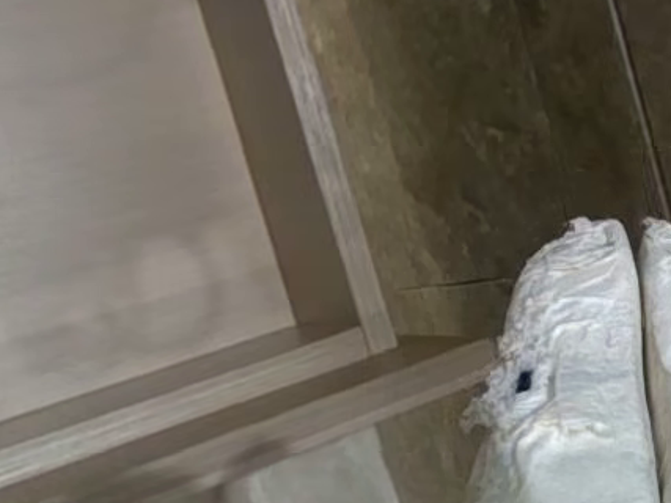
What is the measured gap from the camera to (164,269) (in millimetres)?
669

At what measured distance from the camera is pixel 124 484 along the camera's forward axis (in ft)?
1.66

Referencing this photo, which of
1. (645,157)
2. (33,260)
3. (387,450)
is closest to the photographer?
(645,157)

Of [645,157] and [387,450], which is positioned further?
[387,450]

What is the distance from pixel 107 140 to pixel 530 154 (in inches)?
10.13

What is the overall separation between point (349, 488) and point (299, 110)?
0.48 m

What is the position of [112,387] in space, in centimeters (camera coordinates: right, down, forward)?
(-12.8, 8.2, 63.8)

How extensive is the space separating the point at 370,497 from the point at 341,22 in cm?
44.5

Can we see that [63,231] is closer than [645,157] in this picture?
No

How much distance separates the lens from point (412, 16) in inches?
26.95

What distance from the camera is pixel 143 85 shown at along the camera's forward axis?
0.67 m

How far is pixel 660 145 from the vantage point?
1.591ft

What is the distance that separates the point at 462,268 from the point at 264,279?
0.14 m

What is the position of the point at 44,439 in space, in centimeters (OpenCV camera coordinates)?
(-14.1, 9.5, 54.3)

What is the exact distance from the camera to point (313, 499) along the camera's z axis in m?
0.95

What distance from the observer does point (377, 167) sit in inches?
31.36

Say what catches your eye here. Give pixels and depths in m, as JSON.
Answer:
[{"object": "dark floor tiles", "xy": [478, 60], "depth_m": 0.626}]

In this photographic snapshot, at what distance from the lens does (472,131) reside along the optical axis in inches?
25.80
